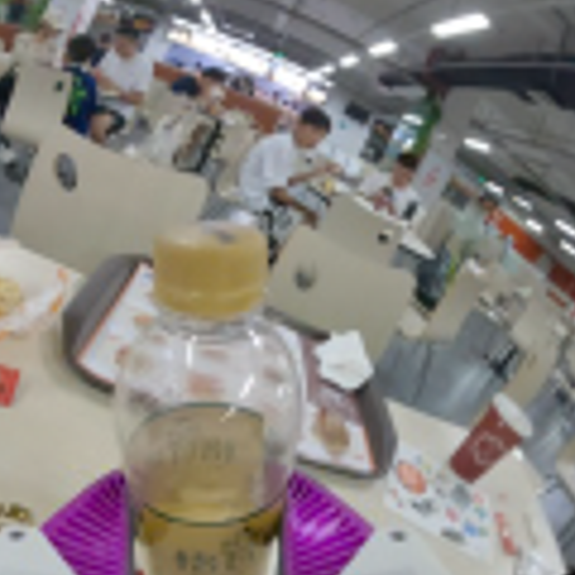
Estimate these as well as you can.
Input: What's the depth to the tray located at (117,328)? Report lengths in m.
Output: 0.5 m
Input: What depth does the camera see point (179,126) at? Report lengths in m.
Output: 2.5 m
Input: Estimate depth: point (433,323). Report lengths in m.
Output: 2.0 m
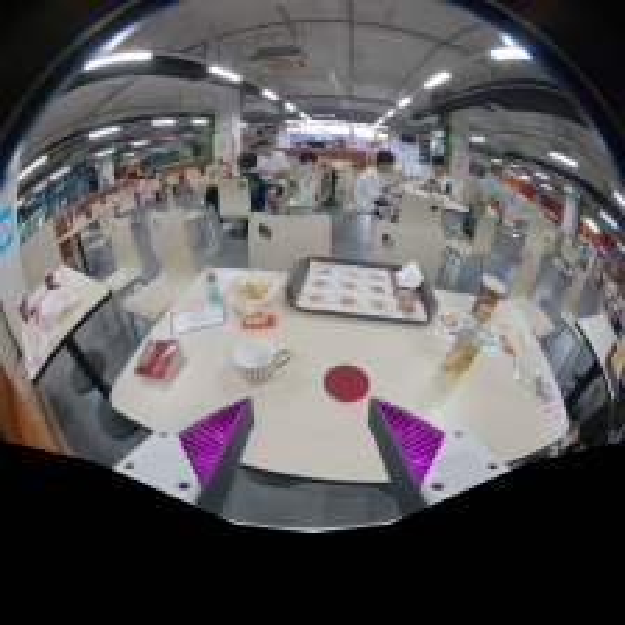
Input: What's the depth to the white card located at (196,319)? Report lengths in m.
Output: 0.6 m
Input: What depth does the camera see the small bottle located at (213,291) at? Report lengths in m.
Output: 0.6 m
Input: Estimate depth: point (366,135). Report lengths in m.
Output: 5.6 m
